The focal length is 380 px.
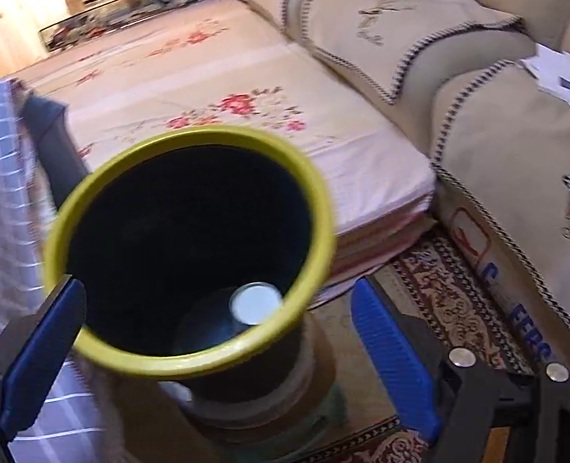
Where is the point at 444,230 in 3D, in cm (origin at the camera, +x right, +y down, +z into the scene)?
(47.5, 0.8, 104.5)

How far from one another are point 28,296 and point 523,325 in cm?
93.1

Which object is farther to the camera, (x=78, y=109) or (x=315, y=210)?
(x=78, y=109)

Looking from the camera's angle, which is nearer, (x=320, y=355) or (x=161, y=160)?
(x=161, y=160)

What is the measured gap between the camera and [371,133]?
3.397ft

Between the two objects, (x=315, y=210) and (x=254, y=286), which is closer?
(x=315, y=210)

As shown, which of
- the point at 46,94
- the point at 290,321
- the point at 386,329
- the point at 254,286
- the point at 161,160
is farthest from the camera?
the point at 46,94

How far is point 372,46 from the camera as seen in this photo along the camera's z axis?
927mm

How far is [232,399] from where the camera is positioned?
0.421m

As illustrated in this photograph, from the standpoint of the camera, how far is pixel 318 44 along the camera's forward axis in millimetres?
1170

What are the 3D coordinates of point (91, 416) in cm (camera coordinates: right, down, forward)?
(-11.3, 12.2, 19.3)

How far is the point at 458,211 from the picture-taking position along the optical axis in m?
0.894

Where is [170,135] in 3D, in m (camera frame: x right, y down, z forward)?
(-0.108, -0.091, 0.338)

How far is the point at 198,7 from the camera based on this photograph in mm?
1940

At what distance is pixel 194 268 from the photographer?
45.1 cm

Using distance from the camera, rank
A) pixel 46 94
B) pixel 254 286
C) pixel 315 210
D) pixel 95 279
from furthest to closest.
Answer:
pixel 46 94, pixel 254 286, pixel 95 279, pixel 315 210

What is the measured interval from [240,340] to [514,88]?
0.754m

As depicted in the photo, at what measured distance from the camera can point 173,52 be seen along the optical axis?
1.558 meters

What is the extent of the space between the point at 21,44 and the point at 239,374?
283.1 centimetres

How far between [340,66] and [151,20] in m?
1.465

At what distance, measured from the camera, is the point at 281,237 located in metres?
0.382

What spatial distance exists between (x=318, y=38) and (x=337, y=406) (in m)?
1.102

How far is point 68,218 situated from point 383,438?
2.527 feet
